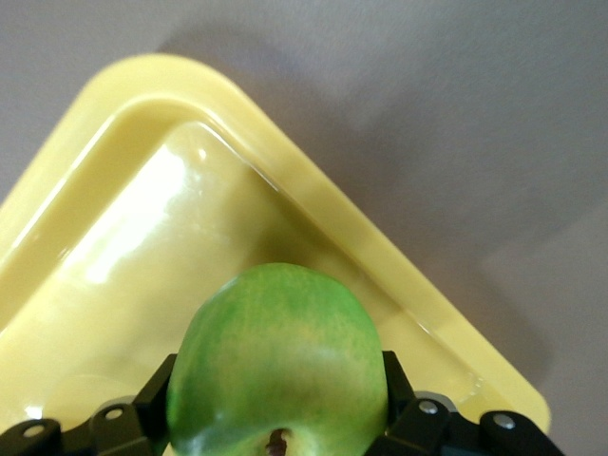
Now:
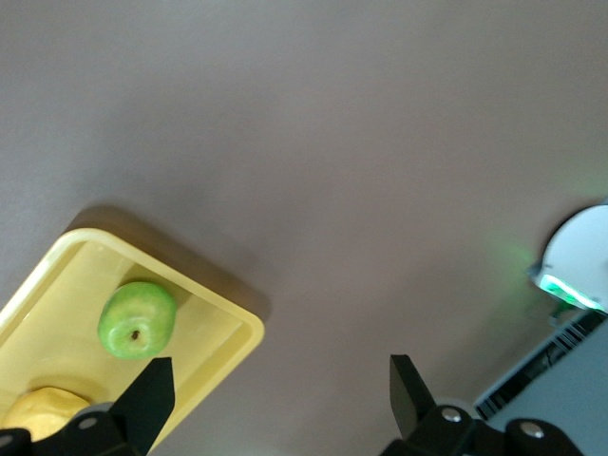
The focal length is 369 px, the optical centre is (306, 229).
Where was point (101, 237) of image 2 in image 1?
[209, 100]
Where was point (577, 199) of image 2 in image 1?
out of view
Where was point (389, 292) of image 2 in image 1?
out of view
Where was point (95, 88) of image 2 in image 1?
out of view
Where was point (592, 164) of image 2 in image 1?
out of view
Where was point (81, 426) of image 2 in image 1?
on the gripper
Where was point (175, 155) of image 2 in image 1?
out of view
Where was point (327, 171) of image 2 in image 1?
out of view
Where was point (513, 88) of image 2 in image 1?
out of view
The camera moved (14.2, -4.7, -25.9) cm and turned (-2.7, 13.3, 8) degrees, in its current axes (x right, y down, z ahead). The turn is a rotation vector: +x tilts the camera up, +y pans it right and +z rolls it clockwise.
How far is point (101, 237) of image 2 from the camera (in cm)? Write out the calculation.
In image 1: (209, 100)
Lens distortion: small
Without the rotation = (209, 100) rotated by (2.7, -13.3, -8) degrees = (86, 89)
Disparity in y = 89 − 237 = -148 px
Pixels from centre = 89 − 229 = -140 px
Depth = (focal length × move down − pixels from centre × move ahead) / disparity = (369 × (-4.7) − (-140) × (-25.9)) / (-148) = (-1734.3 − 3626) / (-148) = -5360.3 / (-148) = 36.2 cm
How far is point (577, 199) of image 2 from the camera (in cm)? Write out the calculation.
In image 1: out of view, so can't triangulate
Depth by eye ≈ 55.0 cm
